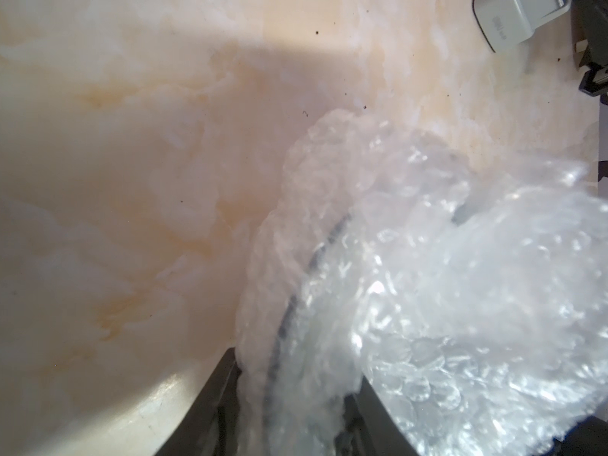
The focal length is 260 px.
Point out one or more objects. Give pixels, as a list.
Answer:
- bowl (287, 308)

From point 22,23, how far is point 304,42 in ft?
0.337

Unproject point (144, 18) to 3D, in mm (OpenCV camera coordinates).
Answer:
(-56, -69, 84)

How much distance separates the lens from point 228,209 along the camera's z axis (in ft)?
0.350

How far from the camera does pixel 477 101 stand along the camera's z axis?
21.8cm

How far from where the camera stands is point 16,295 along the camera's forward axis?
72 mm

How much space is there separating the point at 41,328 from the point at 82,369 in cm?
1.9

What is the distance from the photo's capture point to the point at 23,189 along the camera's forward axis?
7.1 centimetres

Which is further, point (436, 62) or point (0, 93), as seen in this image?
point (436, 62)

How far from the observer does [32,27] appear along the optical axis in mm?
68

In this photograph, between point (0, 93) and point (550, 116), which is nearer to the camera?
point (0, 93)

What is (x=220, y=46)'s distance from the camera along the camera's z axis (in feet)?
0.326

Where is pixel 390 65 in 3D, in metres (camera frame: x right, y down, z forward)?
(0.052, -0.092, 0.156)

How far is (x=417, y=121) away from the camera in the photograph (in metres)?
0.175

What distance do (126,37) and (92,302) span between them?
86mm

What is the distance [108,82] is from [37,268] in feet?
0.200

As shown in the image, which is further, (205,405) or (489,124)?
(489,124)

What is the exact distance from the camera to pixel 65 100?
0.243 ft
